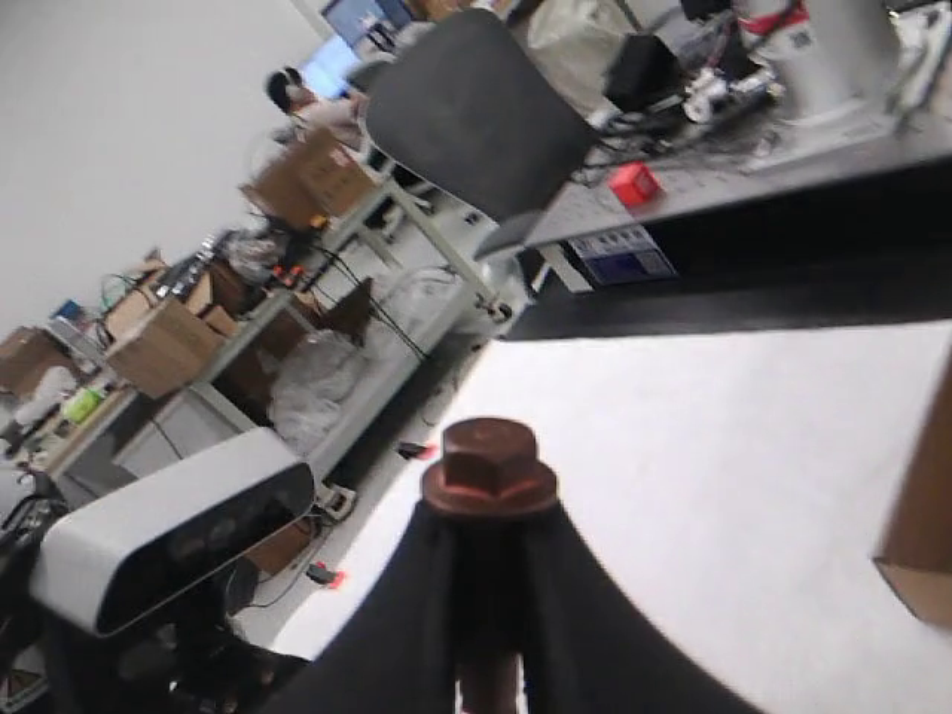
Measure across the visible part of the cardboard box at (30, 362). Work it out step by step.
Physical size ≈ 16.8 cm
Endpoints: (15, 331), (39, 380)
Size in pixels = √((39 − 15)² + (380 − 331)²) = 55 px
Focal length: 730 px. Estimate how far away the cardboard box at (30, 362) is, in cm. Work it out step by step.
Distance from the camera = focal length × physical size / size in pixels = 730 × 16.8 / 55 = 223.0 cm
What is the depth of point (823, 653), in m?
0.29
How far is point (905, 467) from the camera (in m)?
0.32
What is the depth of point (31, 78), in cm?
221.8
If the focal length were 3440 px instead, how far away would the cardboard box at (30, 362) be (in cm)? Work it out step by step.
Distance from the camera = focal length × physical size / size in pixels = 3440 × 16.8 / 55 = 1050.8 cm
